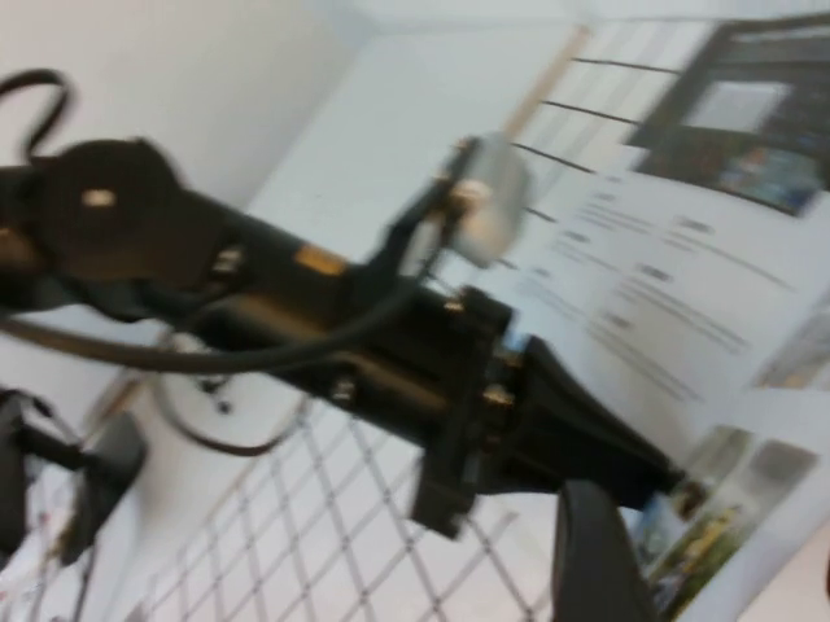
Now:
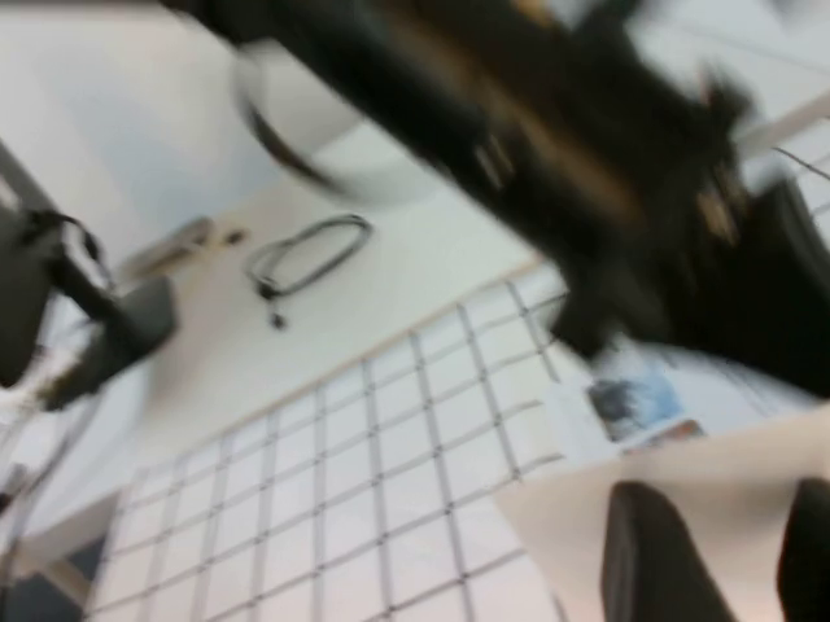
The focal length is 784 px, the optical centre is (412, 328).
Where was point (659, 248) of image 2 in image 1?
moved
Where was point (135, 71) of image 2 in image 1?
hidden
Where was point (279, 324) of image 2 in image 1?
[226, 410]
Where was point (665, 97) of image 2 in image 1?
moved
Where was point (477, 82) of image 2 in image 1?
moved
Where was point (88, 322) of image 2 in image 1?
[71, 474]
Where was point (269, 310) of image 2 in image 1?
[214, 401]
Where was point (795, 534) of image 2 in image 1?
on the gripper
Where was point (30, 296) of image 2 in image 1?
[7, 471]
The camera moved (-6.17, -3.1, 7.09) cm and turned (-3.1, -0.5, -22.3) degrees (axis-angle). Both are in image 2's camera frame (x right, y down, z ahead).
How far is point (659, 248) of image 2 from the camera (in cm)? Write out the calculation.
Same point in image 1: it moved, so can't triangulate
Estimated depth ≈ 20.4 cm
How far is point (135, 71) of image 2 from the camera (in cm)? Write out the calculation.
Same point in image 1: hidden, so can't triangulate
Estimated depth ≈ 95.3 cm
